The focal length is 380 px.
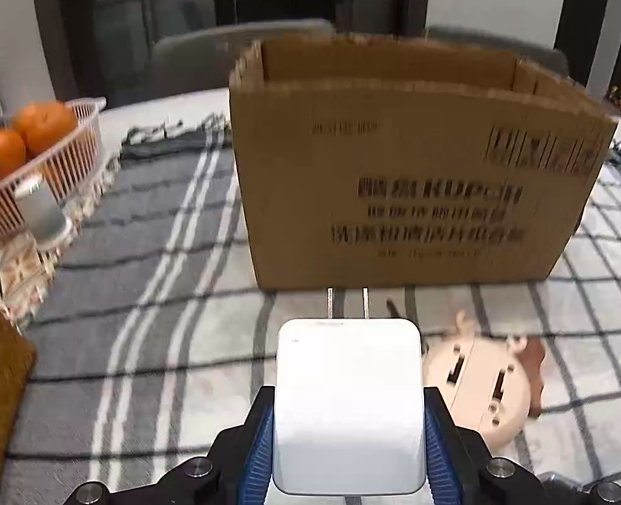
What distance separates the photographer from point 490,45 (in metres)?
0.64

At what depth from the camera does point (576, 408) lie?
18.7 cm

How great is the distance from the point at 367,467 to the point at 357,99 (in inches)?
5.98

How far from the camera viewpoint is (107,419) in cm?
20.2

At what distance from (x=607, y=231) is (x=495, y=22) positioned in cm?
130.5

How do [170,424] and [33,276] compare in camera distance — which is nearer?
[170,424]

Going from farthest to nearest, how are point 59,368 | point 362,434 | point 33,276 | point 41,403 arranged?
point 33,276 > point 59,368 > point 41,403 > point 362,434

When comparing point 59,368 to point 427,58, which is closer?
point 59,368

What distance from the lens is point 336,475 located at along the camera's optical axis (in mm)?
90

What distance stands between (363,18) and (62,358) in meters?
1.64

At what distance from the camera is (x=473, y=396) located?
6.74 inches

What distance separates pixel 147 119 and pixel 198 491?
61.7 cm

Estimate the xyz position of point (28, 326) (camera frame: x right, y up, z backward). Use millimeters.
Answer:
(-249, -53, -260)

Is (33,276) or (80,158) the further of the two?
(80,158)

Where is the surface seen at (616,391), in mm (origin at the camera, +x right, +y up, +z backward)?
(215, -92, -190)

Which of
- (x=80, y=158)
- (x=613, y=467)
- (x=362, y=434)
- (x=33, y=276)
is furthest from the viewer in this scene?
(x=80, y=158)

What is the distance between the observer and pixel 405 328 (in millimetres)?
110

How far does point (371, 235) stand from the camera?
0.23 m

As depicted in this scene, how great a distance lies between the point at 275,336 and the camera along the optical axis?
0.24m

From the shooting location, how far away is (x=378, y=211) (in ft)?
0.71

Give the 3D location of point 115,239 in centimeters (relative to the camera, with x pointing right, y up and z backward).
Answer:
(-18.8, 1.8, -33.1)

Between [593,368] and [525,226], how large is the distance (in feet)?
0.39

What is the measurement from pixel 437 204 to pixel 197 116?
45.3 cm
